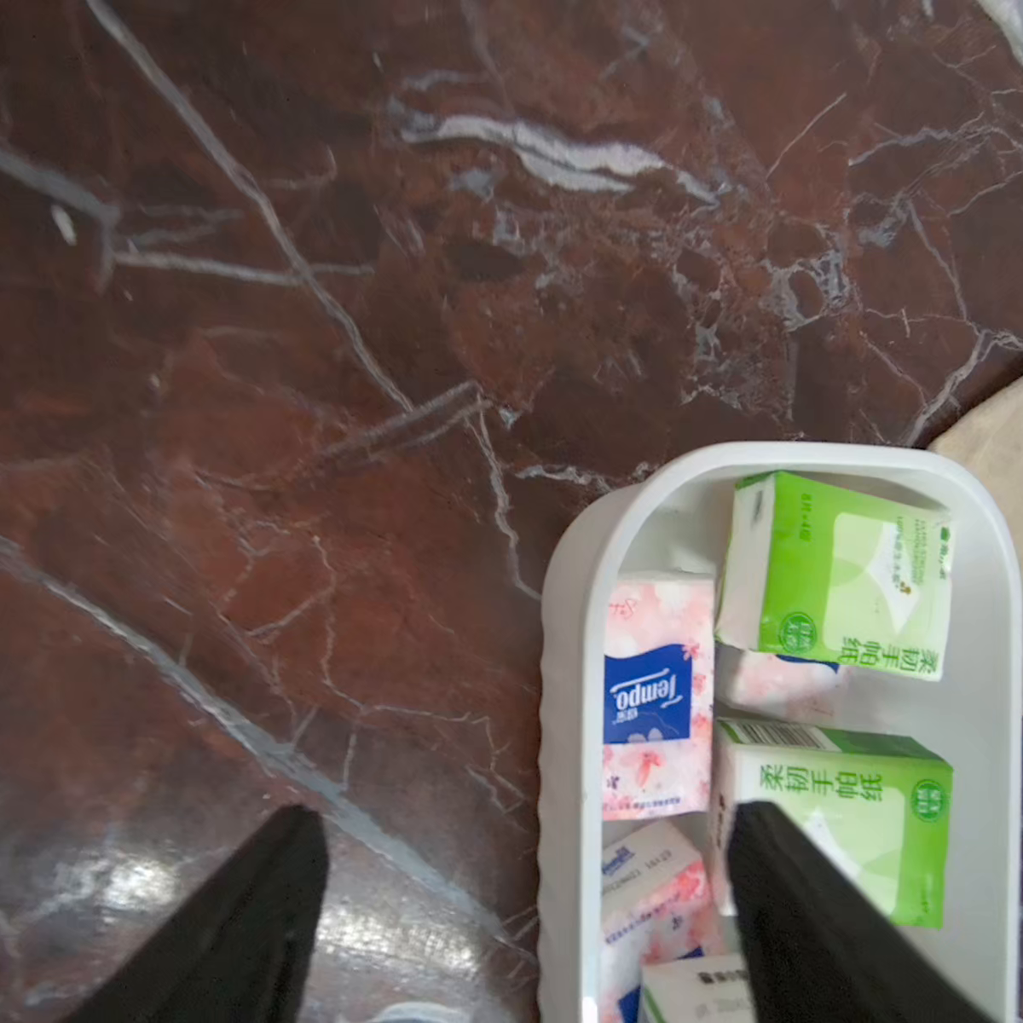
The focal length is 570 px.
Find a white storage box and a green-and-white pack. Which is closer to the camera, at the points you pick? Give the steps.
White storage box: pixel (610, 538), depth ≈ 14.6 cm
Green-and-white pack: pixel (838, 559), depth ≈ 17.7 cm
Depths: 14.6 < 17.7
Closer: white storage box
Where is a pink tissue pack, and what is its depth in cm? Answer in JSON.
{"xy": [661, 605], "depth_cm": 18.8}
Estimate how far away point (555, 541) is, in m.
0.21
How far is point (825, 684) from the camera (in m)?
0.21
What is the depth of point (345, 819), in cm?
18.7
